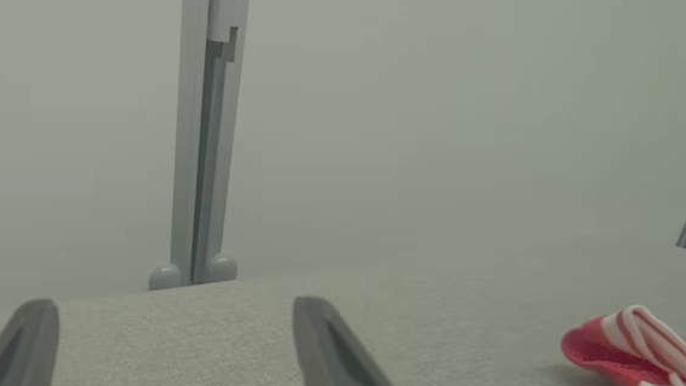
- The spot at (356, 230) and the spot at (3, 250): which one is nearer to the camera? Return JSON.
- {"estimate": "spot at (3, 250)"}
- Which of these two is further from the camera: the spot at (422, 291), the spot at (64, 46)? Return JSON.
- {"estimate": "spot at (64, 46)"}
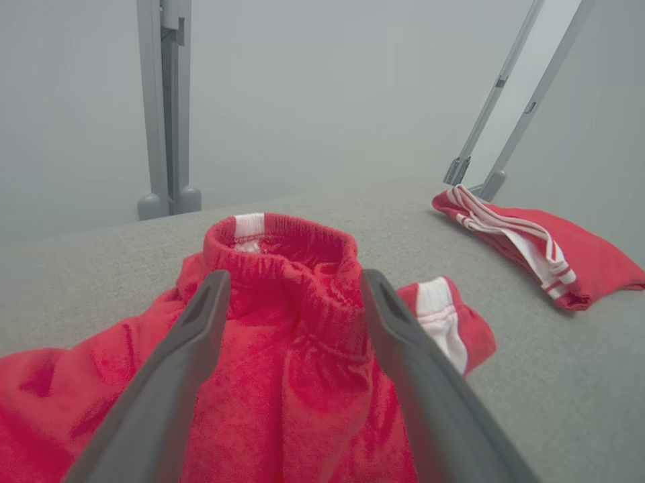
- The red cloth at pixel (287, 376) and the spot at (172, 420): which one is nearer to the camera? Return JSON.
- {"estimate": "spot at (172, 420)"}
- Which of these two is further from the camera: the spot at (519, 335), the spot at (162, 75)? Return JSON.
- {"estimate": "spot at (162, 75)"}
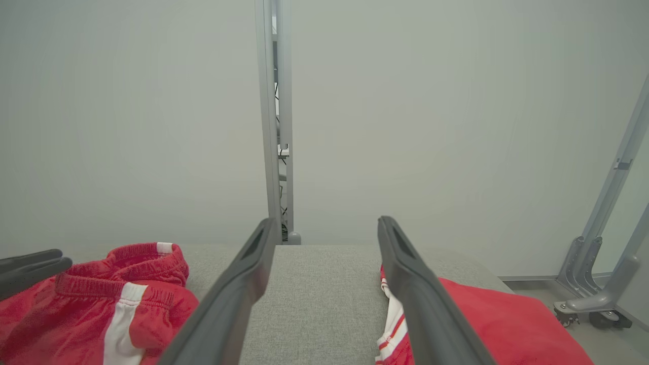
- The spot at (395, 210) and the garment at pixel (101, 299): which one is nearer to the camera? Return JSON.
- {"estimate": "garment at pixel (101, 299)"}
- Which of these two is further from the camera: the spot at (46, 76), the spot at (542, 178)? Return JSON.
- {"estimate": "spot at (542, 178)"}
